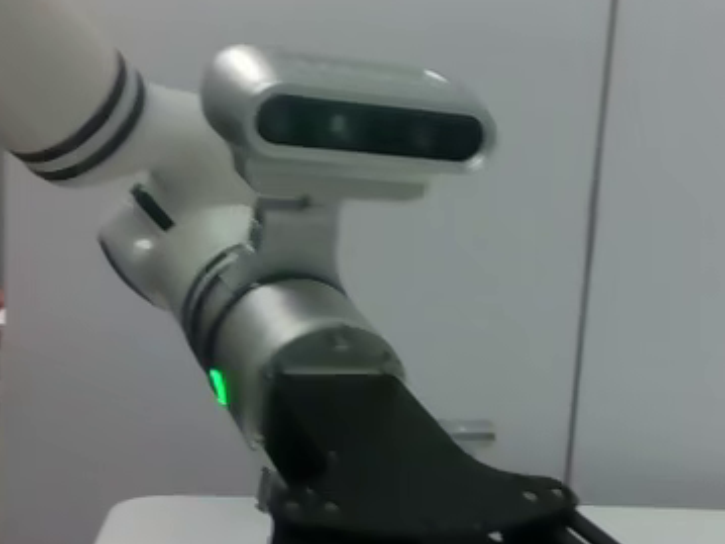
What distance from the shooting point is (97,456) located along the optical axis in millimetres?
897

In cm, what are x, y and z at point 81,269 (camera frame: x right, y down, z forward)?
(-19.7, -0.1, 88.1)

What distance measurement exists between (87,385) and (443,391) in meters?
0.255

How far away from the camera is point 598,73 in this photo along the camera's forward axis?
0.813m

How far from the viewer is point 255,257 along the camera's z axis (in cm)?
49.5

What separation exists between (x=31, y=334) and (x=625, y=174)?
0.434 metres

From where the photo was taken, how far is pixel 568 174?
2.707ft

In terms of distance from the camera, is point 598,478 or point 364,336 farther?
point 598,478

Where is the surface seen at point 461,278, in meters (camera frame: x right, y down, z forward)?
(0.069, 0.004, 0.845)

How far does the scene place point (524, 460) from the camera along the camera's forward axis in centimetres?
85.9

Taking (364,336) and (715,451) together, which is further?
(715,451)

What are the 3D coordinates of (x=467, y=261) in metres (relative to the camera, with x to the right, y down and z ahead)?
(0.073, -0.007, 0.843)

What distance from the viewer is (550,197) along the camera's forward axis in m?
0.829

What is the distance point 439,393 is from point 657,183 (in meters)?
0.210

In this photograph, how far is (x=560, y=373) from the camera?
0.847m

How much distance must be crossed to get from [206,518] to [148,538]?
4.5cm

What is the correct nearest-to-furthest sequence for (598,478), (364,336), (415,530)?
(415,530), (364,336), (598,478)

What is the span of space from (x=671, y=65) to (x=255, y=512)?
0.396 m

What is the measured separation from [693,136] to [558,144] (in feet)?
0.296

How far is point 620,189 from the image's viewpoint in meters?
0.822

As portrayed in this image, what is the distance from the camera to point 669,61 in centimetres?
80.6

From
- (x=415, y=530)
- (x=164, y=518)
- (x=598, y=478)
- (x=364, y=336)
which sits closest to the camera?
(x=415, y=530)

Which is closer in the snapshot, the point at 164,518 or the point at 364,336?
the point at 364,336
